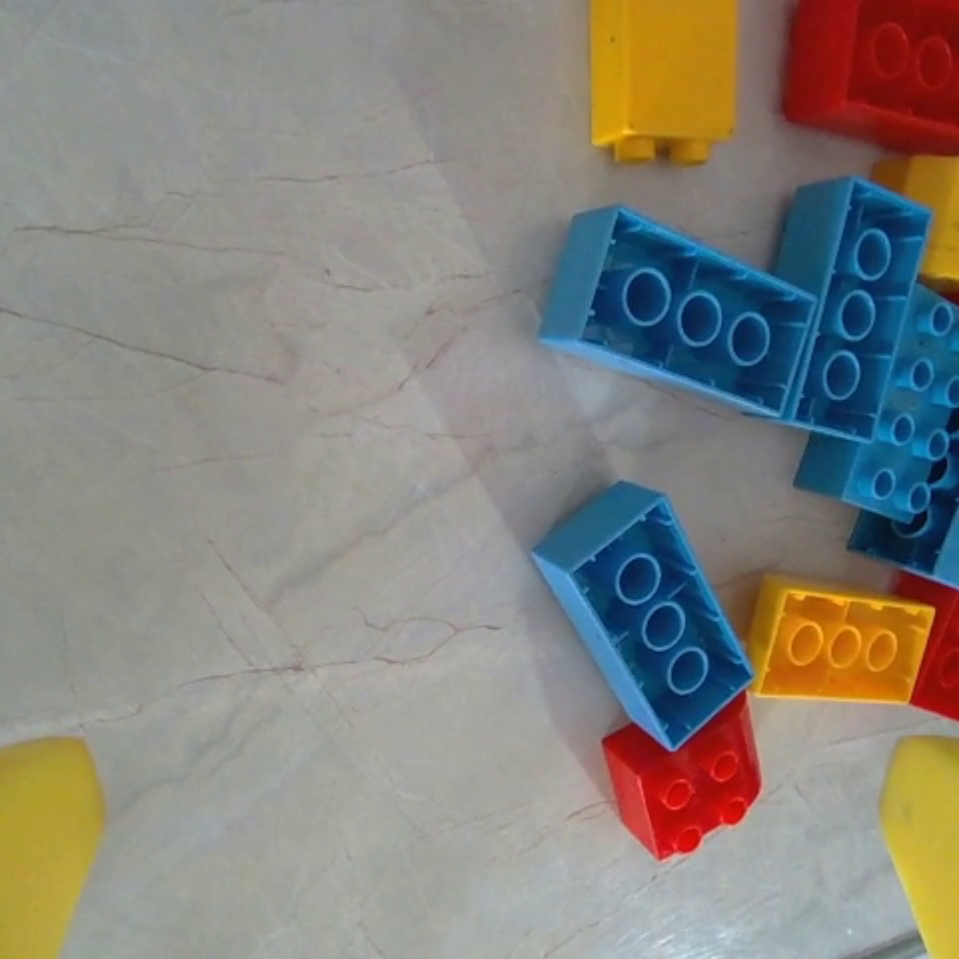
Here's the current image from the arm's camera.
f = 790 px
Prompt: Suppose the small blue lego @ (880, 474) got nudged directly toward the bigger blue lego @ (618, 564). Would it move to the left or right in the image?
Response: left

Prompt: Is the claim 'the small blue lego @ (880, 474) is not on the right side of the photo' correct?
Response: no

